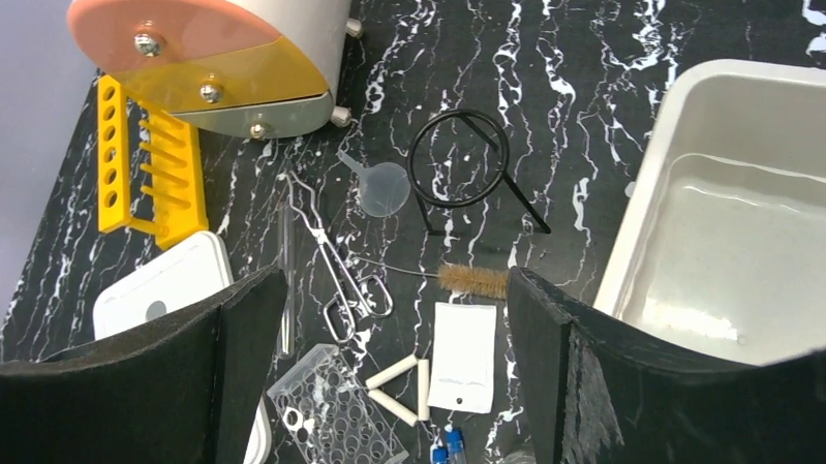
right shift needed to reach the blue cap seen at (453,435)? Yes.
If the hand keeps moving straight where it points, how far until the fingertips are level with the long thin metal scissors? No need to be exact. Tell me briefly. Estimated 26 centimetres.
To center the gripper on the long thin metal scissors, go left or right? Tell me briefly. The long thin metal scissors? left.
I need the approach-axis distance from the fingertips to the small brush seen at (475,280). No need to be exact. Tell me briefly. Roughly 15 centimetres.
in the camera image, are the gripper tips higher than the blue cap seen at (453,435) Yes.
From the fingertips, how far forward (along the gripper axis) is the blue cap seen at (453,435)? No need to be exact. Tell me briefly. 3 centimetres.
